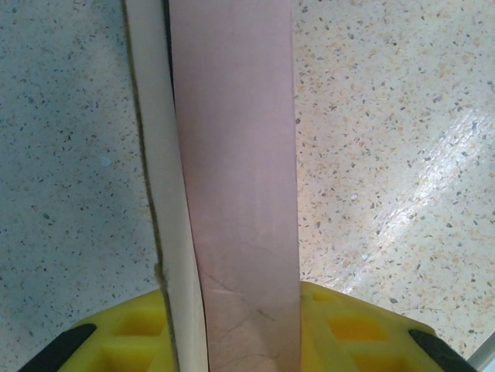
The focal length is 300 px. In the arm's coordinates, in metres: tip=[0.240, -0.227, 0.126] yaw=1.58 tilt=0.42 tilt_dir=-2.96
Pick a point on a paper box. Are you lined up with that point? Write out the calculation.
Paper box: at (240, 194)
Going straight down, the gripper lands at: (251, 296)
Error right in the picture ≈ -0.001 m
Error up in the picture ≈ 0.034 m
Picture right, in the arm's axes = (cos(yaw), sin(yaw)) = (cos(1.58), sin(1.58)) = (-0.009, 1.000)
Picture up, in the arm's axes = (-sin(yaw), cos(yaw)) = (-1.000, -0.009)
Move = error right * picture right + error up * picture up = -0.001 * (-0.009, 1.000) + 0.034 * (-1.000, -0.009) = (-0.034, -0.001) m
New position = tip + move = (0.240, -0.227) + (-0.034, -0.001) = (0.206, -0.228) m
Length of the move = sqrt((-0.034)^2 + (-0.001)^2) = 0.034 m
Lined up (within 0.02 m)? 0.034 >= 0.02, so no
